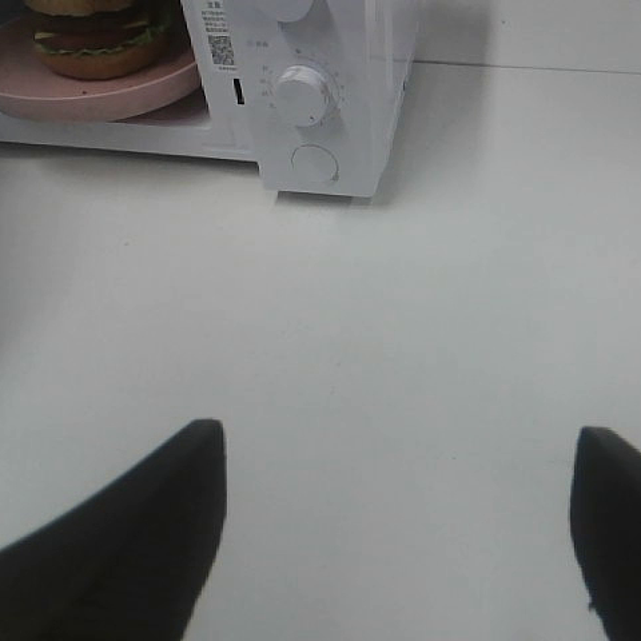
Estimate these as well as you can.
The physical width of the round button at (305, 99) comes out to 4.0 cm.
